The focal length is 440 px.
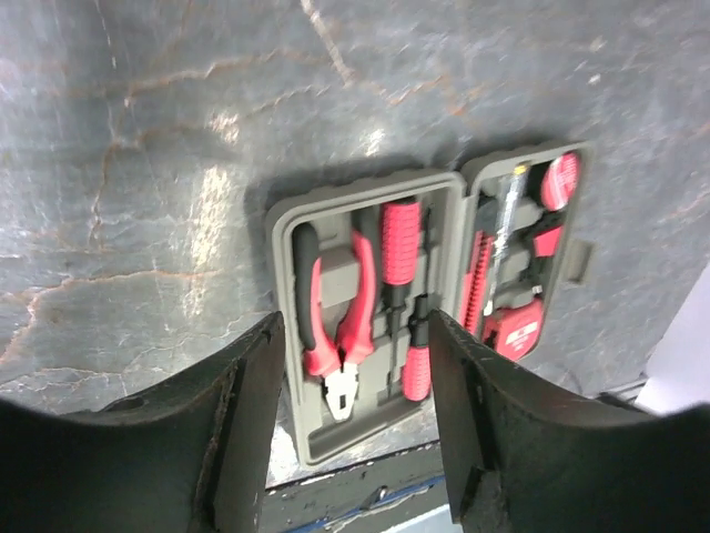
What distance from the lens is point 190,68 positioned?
0.583ft

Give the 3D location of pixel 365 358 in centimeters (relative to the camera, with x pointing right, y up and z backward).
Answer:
(0.3, -6.0, -29.1)

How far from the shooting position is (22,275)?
0.179 m

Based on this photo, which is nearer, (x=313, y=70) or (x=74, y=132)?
(x=74, y=132)

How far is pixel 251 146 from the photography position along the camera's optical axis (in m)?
0.206

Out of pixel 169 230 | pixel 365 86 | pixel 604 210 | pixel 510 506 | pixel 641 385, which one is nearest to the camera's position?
pixel 510 506

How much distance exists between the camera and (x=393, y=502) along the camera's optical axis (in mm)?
440

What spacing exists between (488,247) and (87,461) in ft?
0.940

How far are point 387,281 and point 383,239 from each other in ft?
0.093

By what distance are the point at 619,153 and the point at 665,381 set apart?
55.5cm

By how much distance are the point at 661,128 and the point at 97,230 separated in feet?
1.528

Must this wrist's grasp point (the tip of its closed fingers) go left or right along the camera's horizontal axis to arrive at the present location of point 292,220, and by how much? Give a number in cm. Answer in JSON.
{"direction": "left", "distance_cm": 3.1}

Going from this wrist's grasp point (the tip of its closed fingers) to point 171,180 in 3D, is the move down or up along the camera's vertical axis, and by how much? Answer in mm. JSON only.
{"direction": "up", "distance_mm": 59}

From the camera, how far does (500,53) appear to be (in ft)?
0.856

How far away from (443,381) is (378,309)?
156 millimetres

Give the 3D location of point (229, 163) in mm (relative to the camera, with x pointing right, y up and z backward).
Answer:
(-62, 49, -204)

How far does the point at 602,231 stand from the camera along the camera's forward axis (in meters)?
0.432

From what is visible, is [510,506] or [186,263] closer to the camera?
[510,506]

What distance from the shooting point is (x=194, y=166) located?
0.643 ft

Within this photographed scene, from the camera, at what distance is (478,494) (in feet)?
0.291

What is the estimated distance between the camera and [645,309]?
23.78 inches

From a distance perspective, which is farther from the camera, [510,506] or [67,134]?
[67,134]

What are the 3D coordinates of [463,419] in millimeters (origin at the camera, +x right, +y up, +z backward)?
(23, -35, -100)

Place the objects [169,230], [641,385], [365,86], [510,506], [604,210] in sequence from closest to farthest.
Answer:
[510,506], [169,230], [365,86], [604,210], [641,385]

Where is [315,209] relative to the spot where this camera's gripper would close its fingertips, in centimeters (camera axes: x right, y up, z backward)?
(-2.0, 4.8, -6.0)

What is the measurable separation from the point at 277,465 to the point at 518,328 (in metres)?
0.225

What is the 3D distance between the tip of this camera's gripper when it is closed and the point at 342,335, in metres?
0.129
